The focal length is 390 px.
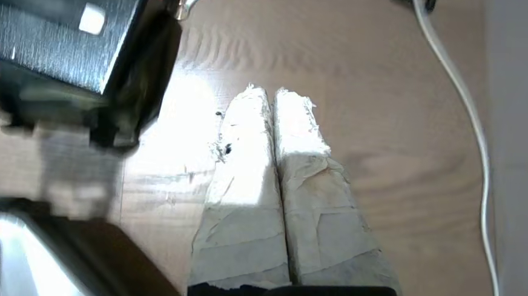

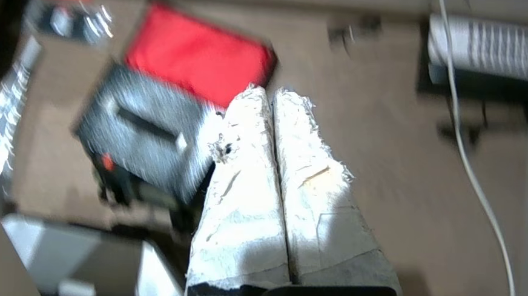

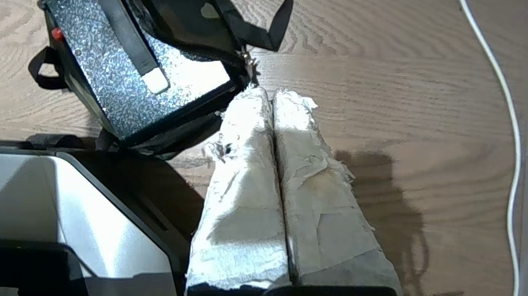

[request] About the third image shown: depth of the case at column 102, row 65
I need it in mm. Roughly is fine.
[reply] 483
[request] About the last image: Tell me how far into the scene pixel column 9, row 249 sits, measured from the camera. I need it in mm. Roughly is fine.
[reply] 400
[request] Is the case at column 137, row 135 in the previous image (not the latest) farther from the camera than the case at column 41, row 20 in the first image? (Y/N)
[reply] Y
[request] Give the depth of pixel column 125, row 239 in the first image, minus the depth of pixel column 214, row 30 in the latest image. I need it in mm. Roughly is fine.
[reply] 133
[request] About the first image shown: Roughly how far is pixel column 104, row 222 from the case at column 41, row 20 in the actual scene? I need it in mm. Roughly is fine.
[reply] 320
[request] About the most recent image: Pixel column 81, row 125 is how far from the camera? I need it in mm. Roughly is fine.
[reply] 642
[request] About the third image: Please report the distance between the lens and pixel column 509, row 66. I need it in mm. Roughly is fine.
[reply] 618
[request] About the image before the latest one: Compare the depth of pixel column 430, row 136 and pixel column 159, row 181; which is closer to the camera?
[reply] pixel column 159, row 181
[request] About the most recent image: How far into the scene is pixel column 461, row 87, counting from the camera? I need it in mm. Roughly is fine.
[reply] 622
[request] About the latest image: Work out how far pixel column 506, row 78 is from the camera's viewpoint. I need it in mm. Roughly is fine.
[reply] 619
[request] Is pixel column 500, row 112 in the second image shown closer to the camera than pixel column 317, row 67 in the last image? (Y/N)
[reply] N
